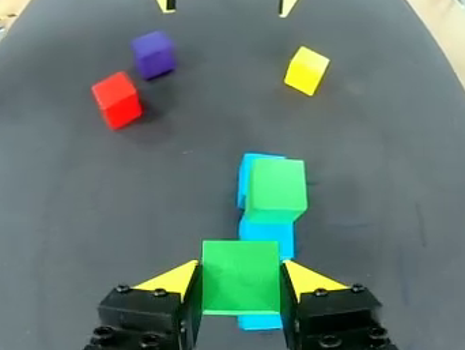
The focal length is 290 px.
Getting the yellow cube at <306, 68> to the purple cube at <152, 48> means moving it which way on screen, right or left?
Left.
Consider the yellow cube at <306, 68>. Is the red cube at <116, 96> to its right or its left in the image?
Left.
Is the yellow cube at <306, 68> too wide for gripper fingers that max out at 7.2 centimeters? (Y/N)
N.
